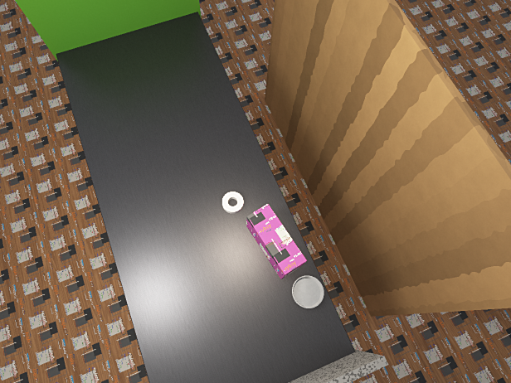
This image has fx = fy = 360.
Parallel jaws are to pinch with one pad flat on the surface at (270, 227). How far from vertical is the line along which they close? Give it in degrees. 0°
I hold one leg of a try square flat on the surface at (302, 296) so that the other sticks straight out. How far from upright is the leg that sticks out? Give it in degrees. 0°
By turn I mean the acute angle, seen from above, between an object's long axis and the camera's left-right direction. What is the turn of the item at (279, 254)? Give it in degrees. 57°
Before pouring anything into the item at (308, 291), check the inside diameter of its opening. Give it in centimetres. 9 cm
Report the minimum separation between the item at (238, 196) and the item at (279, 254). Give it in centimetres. 5 cm
